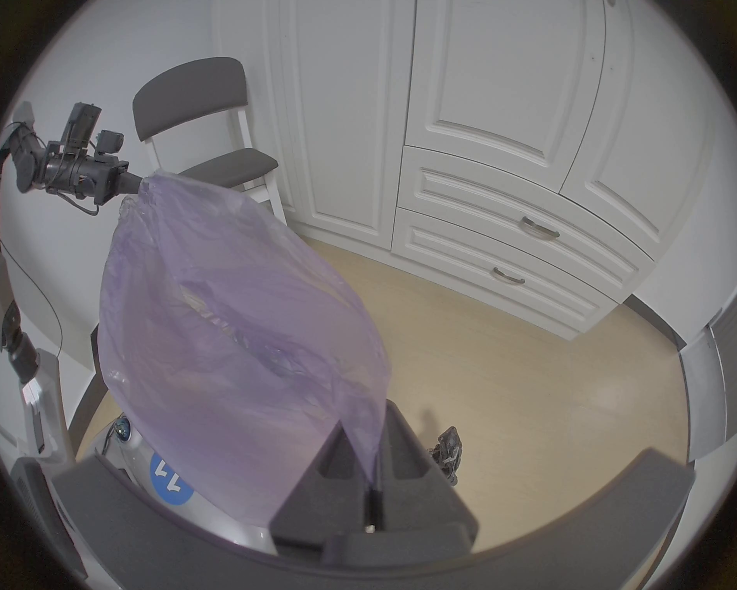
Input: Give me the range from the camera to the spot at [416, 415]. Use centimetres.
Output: 45.9cm
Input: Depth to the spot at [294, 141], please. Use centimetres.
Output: 55.7cm
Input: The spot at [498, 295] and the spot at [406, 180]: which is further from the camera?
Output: the spot at [498, 295]
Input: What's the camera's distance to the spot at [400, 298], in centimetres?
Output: 69.8cm
